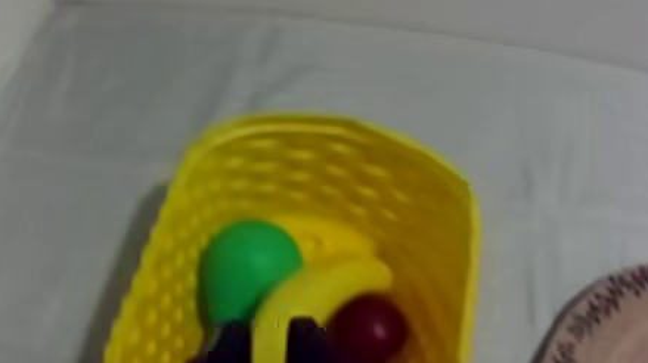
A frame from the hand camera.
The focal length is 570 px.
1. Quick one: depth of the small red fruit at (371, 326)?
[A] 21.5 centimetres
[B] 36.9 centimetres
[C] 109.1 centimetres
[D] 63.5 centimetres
[B] 36.9 centimetres
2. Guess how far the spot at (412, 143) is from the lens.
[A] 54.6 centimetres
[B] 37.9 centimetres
[B] 37.9 centimetres
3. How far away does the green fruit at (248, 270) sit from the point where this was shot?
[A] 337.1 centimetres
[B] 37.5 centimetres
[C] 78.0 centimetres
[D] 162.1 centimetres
[B] 37.5 centimetres
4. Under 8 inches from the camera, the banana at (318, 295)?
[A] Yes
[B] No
[B] No
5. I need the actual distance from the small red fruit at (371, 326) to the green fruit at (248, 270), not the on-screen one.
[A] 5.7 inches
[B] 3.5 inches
[B] 3.5 inches
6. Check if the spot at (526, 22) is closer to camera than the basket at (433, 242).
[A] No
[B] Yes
[A] No
